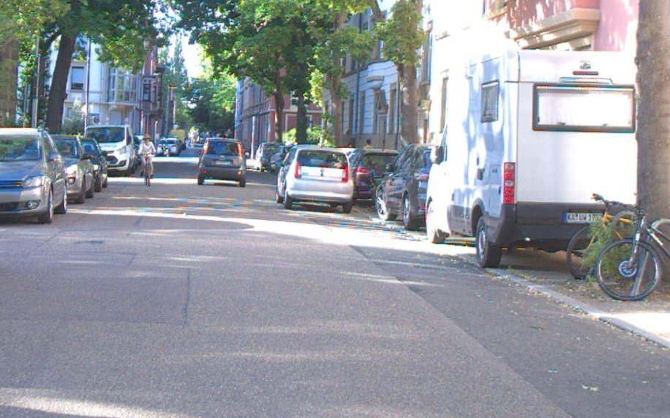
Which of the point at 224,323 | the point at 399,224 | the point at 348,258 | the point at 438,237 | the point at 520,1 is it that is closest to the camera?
the point at 224,323

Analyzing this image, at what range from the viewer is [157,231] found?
1835cm

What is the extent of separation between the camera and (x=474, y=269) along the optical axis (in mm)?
16211

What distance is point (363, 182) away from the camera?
92.4 ft

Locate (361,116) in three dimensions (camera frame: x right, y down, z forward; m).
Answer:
(1.31, -4.32, 57.58)

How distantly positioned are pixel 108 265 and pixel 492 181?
5.57m

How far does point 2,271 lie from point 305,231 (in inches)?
335

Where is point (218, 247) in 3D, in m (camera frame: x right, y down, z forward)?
(-1.59, 0.51, 16.07)

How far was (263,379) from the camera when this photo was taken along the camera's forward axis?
294 inches

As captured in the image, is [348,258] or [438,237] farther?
[438,237]

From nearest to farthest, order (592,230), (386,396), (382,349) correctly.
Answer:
(386,396)
(382,349)
(592,230)

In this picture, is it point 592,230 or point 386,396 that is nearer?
point 386,396

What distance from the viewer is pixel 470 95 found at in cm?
1753

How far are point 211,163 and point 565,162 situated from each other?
23.7 m

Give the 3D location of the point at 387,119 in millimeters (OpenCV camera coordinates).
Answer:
(2194, -3589, 49704)

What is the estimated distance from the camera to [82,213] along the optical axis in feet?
73.6

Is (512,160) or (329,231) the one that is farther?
(329,231)

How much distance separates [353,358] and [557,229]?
7660 mm

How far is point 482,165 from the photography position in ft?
54.8

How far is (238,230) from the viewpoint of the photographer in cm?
1926

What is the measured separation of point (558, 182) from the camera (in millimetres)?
15507

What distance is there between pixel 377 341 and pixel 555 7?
17457mm

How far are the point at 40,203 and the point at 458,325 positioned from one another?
10.3 metres
